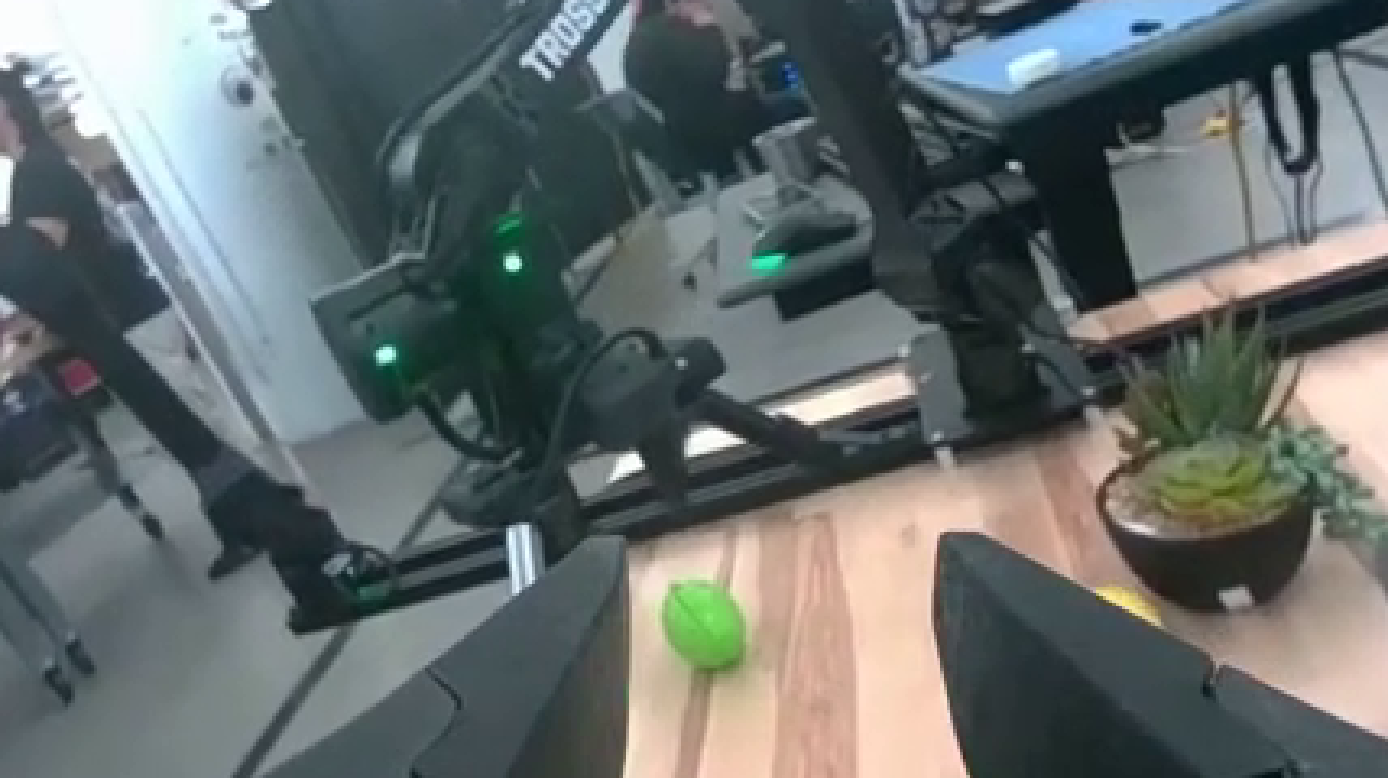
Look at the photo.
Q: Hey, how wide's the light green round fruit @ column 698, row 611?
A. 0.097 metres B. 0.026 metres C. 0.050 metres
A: C
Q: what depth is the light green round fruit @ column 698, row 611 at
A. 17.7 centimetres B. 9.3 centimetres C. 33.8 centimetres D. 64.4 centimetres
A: D
